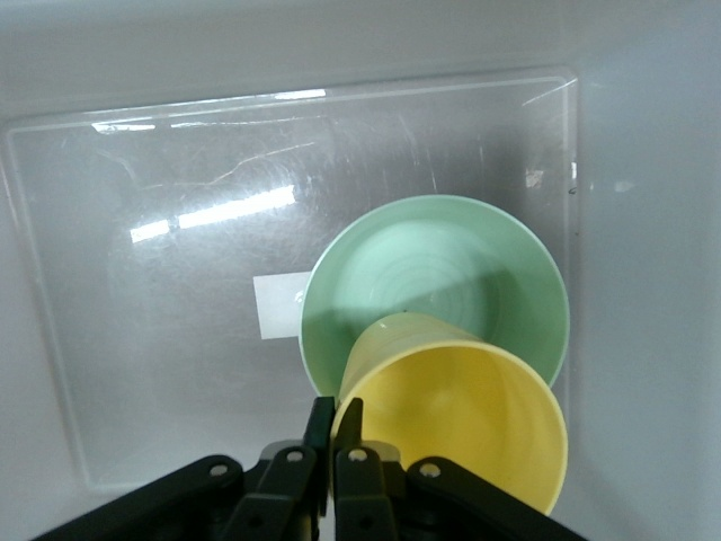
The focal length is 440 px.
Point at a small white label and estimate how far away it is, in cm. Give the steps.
Pixel: (278, 292)
Opposite edges: (281, 274), (287, 336)
Span in pixels = sqrt((287 - 281)^2 + (336 - 274)^2) = 62 px
True span ≈ 3.5 cm
Depth = focal length * true span / span in pixels = 440 * 3.5 / 62 = 24.8 cm
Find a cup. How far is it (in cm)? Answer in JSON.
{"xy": [444, 393], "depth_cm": 20.6}
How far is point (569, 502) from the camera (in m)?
0.254
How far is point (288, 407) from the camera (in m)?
0.251
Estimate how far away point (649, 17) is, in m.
0.158
